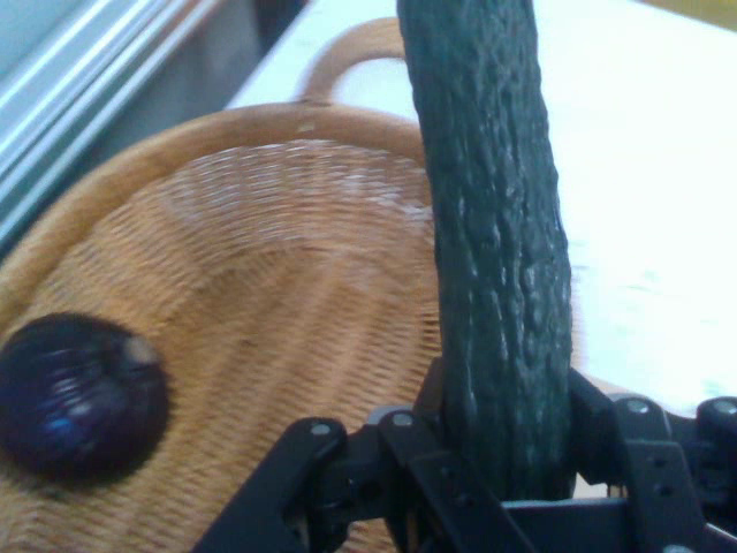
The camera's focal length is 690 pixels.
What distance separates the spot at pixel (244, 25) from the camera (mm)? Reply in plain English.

The spot at pixel (244, 25) has a depth from the camera of 549 mm.

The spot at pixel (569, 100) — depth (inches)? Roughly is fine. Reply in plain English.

The camera sees the spot at pixel (569, 100) at a depth of 19 in.

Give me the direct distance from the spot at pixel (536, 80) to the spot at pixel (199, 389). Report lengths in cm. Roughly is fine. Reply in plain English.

The 3D distance between the spot at pixel (536, 80) and the spot at pixel (199, 389) comes to 27 cm.

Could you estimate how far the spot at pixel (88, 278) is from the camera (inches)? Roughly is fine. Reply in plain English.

The spot at pixel (88, 278) appears at a camera distance of 14 in.

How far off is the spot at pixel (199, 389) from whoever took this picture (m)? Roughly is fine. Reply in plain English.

Looking through the camera, the spot at pixel (199, 389) is about 0.37 m away.

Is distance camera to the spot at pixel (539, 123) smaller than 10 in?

yes

